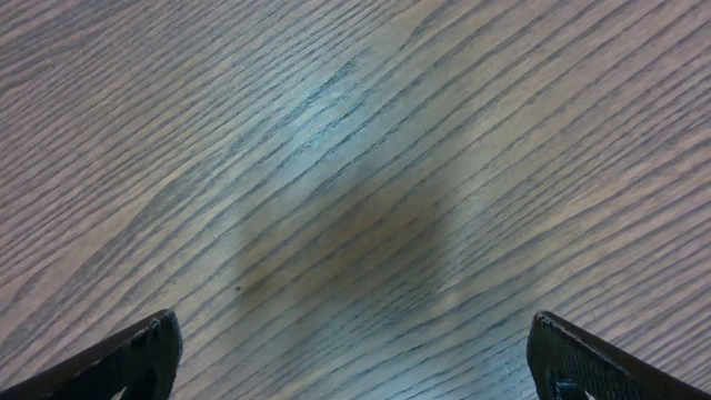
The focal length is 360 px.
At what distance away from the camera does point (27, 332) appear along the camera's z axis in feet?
0.596

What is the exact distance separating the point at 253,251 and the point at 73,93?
117 mm

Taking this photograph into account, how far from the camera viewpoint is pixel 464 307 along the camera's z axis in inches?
7.06

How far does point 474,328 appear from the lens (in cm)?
18.0

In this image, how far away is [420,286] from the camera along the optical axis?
7.04 inches

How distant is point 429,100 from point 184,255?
14.2 centimetres

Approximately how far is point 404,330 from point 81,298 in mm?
164

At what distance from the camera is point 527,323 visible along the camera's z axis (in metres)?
0.179

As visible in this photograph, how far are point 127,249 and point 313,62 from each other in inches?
5.14

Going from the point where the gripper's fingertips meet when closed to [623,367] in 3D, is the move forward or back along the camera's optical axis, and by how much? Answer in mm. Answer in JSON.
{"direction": "back", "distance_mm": 31}

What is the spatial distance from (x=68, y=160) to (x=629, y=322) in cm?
29.1

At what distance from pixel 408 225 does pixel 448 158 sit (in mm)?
38

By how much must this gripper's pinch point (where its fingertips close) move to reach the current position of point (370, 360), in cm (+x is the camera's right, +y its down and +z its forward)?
(0.9, 4.7, 8.7)

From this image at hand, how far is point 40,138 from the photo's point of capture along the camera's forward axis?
0.175 meters

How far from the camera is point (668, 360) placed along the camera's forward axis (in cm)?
18.0

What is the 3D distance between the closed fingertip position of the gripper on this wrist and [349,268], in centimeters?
8.4

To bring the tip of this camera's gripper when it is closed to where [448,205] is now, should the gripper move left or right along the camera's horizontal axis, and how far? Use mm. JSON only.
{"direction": "right", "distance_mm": 47}

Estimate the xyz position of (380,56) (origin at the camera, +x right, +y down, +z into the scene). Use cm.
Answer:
(1.3, -6.8, 17.2)

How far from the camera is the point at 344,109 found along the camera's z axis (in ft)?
0.569

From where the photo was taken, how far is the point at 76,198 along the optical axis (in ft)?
0.582

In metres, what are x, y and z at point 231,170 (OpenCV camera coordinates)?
(-0.059, -0.014, 0.176)

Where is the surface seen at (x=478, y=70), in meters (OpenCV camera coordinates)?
(0.060, -0.061, 0.172)
